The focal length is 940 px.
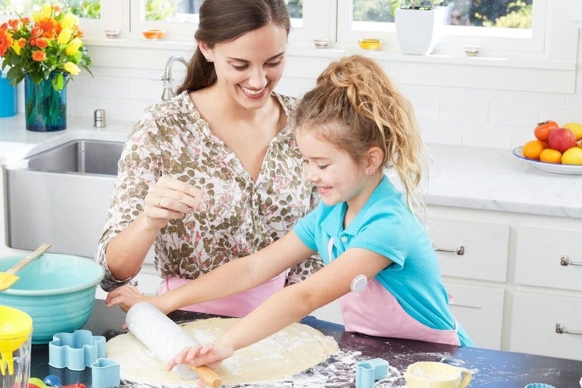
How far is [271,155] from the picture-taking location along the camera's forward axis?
2.34 m

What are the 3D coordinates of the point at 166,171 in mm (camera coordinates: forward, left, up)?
(2242, 297, 53)

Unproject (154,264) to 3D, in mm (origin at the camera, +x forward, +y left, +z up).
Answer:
(2346, 339, -175)

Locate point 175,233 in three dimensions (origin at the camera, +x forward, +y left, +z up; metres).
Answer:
(2.26, 0.28, -0.09)

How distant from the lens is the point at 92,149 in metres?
3.64

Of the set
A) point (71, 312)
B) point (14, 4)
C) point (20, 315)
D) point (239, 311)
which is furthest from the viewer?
point (14, 4)

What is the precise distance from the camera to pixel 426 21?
134 inches

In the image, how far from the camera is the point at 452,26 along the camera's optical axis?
3.54 metres

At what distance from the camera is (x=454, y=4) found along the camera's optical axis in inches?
138

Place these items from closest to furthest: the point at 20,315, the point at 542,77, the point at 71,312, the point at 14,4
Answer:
the point at 20,315, the point at 71,312, the point at 542,77, the point at 14,4

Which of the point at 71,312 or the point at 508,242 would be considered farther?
the point at 508,242

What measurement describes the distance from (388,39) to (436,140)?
1.42ft

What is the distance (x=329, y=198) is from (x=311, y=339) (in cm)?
28

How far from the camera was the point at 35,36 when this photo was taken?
346 centimetres

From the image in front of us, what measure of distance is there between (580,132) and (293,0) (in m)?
1.22

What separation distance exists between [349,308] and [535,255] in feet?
3.48

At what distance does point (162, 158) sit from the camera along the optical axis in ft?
7.31

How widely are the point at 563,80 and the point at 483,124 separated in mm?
324

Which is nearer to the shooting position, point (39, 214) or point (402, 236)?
point (402, 236)

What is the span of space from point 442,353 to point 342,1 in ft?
6.95

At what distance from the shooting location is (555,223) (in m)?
2.78

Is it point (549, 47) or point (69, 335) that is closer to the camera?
point (69, 335)

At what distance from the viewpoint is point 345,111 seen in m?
1.88
